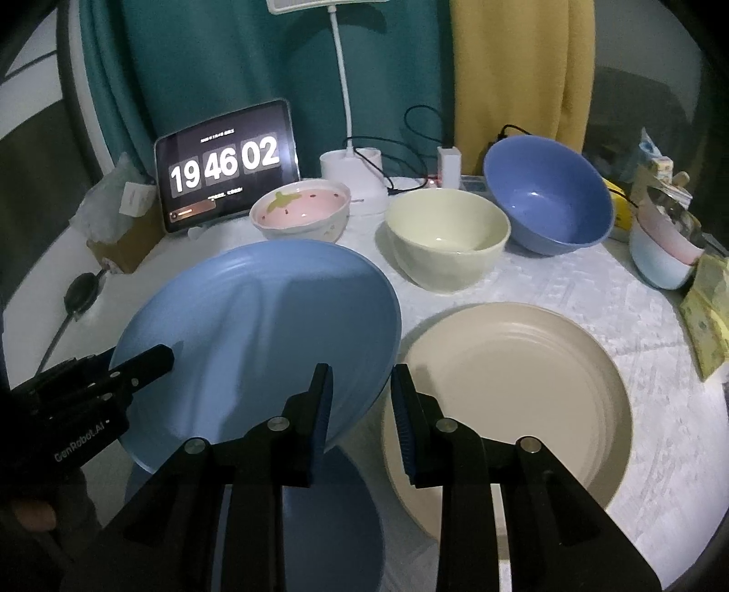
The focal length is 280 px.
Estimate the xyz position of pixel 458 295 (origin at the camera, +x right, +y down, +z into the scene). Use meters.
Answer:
(0.094, -0.001, 0.258)

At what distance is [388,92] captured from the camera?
33.3cm

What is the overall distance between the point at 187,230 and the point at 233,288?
0.906 feet

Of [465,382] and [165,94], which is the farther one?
[165,94]

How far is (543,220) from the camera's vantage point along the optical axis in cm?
28.7

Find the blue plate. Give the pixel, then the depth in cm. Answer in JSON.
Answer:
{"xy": [255, 328], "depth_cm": 19.4}

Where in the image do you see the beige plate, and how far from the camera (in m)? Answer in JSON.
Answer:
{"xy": [524, 364], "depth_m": 0.196}

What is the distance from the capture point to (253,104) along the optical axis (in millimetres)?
376

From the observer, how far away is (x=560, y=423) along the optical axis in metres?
0.155

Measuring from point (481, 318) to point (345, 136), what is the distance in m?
0.340

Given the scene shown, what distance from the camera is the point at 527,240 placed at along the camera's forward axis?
0.252m

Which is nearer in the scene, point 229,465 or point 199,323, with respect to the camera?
point 229,465

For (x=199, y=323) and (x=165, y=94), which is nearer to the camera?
(x=199, y=323)

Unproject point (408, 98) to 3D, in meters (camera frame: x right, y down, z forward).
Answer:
(0.071, -0.302, 0.344)

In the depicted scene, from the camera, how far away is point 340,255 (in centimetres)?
19.6

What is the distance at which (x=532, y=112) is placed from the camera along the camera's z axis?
28.5 centimetres

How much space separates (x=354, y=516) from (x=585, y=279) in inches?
12.85

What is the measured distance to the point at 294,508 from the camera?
135mm

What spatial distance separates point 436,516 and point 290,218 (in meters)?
0.359
